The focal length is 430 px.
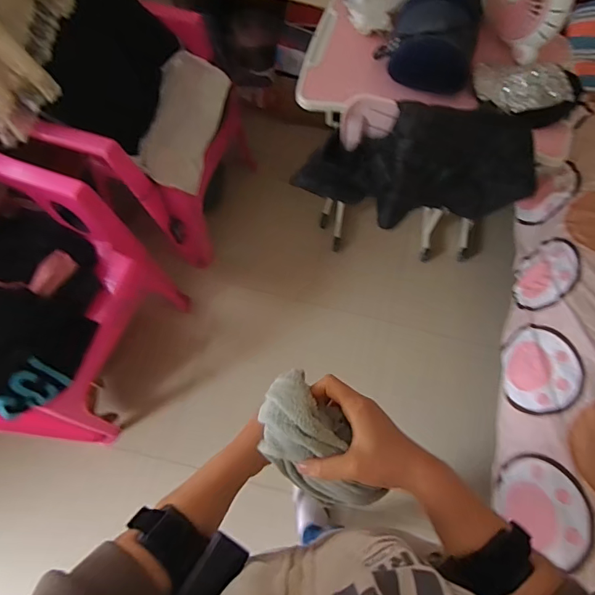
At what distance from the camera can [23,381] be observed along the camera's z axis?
96.3cm

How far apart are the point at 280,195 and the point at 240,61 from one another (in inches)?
21.77

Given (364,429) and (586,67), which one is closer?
(364,429)

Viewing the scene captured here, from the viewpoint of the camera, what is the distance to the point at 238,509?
1179mm

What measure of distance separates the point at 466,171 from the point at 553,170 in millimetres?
470

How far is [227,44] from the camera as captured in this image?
5.387 feet

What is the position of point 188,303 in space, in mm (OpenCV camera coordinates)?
(-342, 16, 1441)

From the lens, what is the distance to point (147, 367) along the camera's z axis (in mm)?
1386

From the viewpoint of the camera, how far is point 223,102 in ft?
4.141

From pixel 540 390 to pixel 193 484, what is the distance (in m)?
0.859

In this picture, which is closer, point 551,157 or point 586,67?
point 551,157

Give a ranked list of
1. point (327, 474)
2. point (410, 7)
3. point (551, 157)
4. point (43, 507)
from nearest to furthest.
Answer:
point (327, 474)
point (551, 157)
point (410, 7)
point (43, 507)

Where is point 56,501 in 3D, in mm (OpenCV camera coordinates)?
(-848, 725, 1674)

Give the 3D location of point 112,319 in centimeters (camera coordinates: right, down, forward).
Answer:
(-44.1, 4.9, 110.2)

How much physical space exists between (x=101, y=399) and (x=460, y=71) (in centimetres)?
133.2

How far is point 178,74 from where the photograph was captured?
1.301 m

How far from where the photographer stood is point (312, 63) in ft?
3.424

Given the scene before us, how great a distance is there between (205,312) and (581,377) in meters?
1.086

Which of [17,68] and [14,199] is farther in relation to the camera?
[14,199]

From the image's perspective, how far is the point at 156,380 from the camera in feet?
4.585

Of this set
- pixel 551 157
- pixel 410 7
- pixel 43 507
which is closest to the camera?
pixel 551 157

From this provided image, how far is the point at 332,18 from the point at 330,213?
0.627 meters

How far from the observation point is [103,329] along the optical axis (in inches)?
42.86
